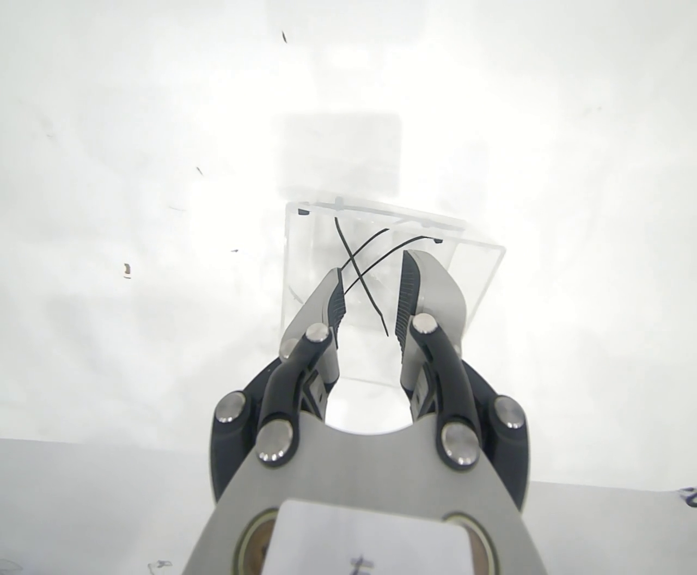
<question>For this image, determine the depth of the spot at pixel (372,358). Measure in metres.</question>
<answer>0.187m</answer>
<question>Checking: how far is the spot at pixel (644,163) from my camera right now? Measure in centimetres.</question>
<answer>12.2cm</answer>
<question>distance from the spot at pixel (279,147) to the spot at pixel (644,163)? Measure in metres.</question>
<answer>0.186m</answer>
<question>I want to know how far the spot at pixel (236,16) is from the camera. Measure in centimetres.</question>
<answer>10.4cm</answer>
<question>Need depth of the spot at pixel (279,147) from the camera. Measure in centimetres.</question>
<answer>12.6cm</answer>
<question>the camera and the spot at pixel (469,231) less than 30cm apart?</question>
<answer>yes</answer>
